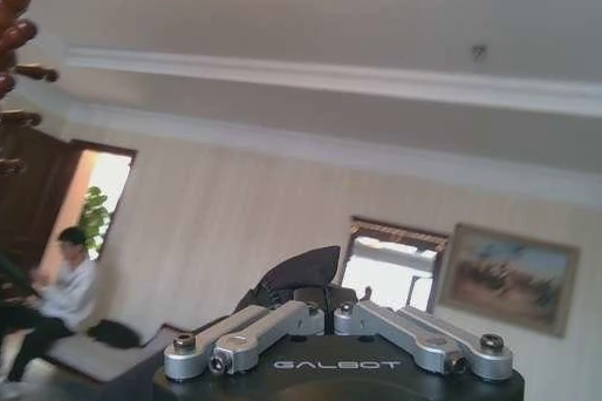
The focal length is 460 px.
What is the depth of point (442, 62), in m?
2.499
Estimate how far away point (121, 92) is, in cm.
420.7
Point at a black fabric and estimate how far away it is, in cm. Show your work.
Position in the image: (108, 332)
Endpoints: (93, 327), (140, 342)
Apparent span = √((140 − 93)² + (342 − 327)²) = 49 px
Physical span ≈ 41.7 cm
Depth = focal length × physical span / apparent span = 460 × 41.7 / 49 = 391.5 cm
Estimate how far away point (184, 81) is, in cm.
347.8
